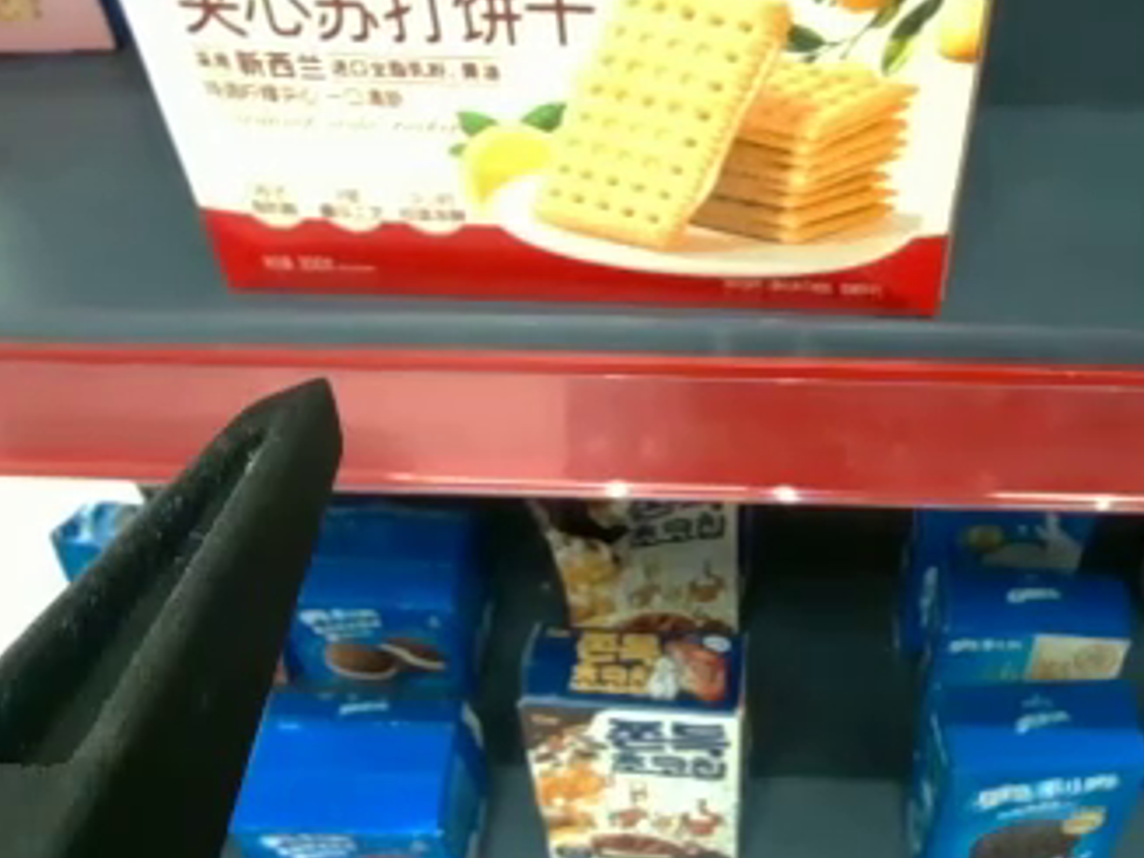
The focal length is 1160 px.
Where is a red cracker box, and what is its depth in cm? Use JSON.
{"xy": [554, 75], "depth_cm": 26.2}
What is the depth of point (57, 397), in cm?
32.1
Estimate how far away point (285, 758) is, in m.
0.596
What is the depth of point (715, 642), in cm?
54.6
